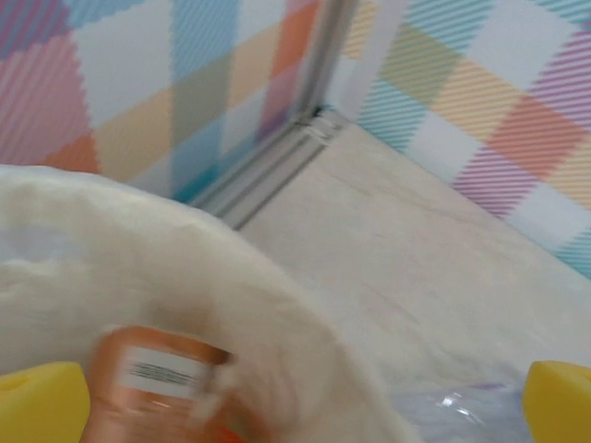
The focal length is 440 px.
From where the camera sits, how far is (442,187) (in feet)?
2.069

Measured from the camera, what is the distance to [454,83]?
21.78 inches

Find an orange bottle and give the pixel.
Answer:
(158, 396)

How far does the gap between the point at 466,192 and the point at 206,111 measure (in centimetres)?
39.6

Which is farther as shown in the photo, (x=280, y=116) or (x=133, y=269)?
(x=280, y=116)

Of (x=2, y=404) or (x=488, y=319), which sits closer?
(x=2, y=404)

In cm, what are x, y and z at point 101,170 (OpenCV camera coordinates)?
(-16.9, -4.5, 38.0)

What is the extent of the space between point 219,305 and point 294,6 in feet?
1.372

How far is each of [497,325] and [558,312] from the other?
0.100 metres

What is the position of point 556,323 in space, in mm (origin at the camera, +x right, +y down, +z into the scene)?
(328, 128, 539)

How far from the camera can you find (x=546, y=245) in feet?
2.028

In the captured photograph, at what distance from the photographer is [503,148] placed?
22.39 inches

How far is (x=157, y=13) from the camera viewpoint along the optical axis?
32.0cm

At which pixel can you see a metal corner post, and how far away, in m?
[319, 119], 0.679 m

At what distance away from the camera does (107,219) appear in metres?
0.164

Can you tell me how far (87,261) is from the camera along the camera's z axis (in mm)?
188

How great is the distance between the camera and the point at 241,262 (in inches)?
6.43

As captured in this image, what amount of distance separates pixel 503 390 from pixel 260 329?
395mm

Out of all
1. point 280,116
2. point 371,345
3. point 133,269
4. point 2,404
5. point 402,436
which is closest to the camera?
point 2,404

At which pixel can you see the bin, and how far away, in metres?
[174,241], 0.167 metres
